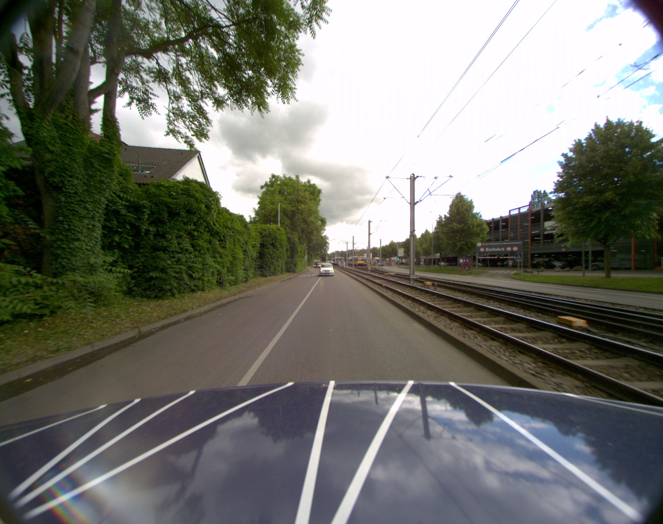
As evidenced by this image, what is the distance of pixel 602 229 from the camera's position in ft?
55.3

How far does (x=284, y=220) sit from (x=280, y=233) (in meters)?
6.69

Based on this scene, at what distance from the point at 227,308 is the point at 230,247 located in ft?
13.7

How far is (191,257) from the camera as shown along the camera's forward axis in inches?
365

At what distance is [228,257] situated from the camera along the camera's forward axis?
11310 mm

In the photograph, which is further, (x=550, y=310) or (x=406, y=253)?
(x=406, y=253)

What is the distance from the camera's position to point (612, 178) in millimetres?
16673

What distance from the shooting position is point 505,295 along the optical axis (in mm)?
10499

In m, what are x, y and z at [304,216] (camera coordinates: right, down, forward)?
(-3.27, -5.54, 26.92)

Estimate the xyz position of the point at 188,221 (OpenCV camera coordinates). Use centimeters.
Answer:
(-521, -153, 840)

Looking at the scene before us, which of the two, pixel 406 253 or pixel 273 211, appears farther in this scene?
pixel 406 253

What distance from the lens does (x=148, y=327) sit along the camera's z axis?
18.9 feet

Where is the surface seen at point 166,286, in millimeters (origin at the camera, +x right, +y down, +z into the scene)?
(-5763, 753, 8092)

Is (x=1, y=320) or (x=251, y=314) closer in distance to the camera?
(x=1, y=320)

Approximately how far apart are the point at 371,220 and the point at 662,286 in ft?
81.8

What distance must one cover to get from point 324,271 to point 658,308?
868 inches

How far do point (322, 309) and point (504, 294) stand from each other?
8.78 m

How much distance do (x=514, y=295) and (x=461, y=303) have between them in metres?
3.25

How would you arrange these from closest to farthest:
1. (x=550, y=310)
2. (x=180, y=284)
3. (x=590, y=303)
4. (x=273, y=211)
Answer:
(x=550, y=310), (x=180, y=284), (x=590, y=303), (x=273, y=211)

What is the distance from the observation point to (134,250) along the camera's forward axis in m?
8.62

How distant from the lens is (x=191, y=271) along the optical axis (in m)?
8.87

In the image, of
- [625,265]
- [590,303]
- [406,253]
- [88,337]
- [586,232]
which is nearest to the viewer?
[88,337]

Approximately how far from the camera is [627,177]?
15.9 m
